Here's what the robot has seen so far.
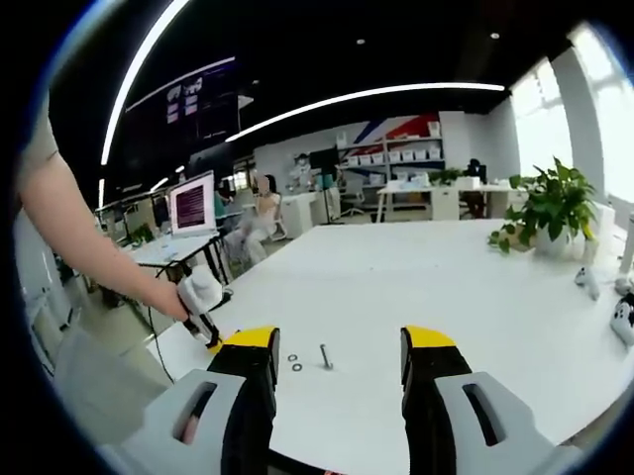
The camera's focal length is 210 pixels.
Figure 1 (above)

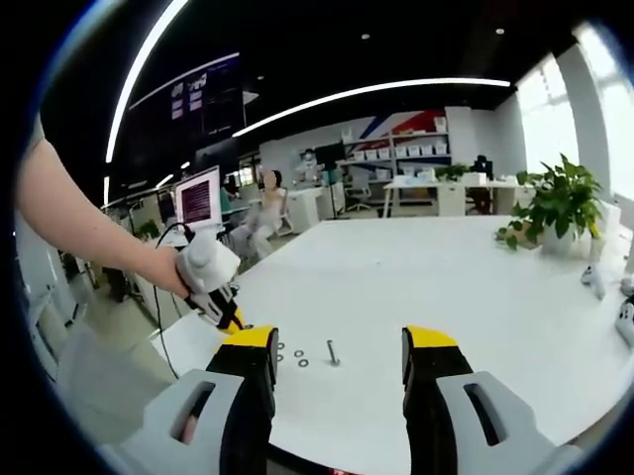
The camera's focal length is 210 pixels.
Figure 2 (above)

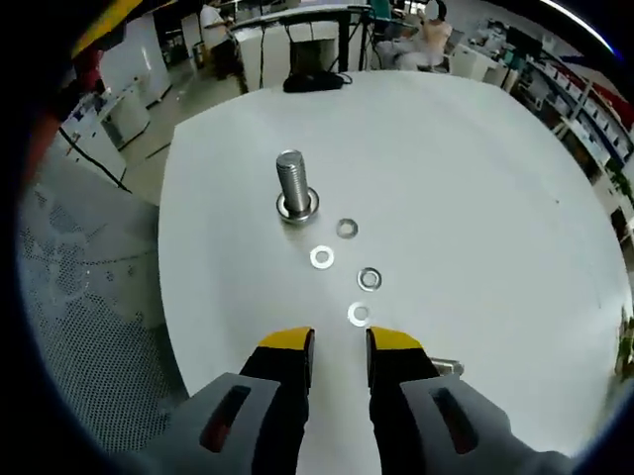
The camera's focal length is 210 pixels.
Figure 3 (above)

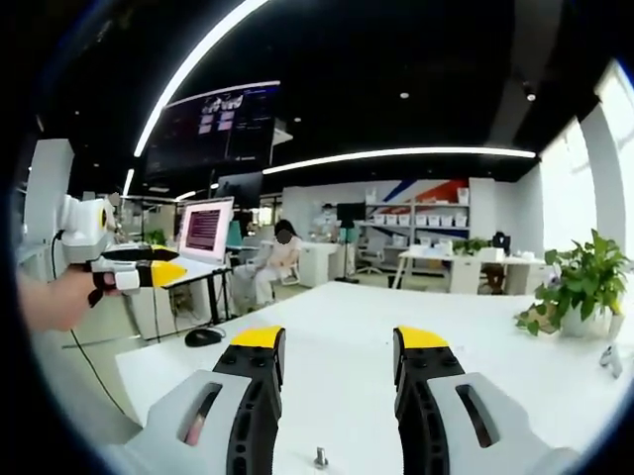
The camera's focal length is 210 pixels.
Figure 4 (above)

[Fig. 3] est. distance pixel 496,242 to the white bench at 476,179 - 9 cm
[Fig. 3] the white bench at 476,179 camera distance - 22 cm
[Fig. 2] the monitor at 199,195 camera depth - 73 cm
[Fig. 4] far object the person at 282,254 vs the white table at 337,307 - the person
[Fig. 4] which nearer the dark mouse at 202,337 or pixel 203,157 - the dark mouse at 202,337
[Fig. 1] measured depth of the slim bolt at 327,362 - 32 cm
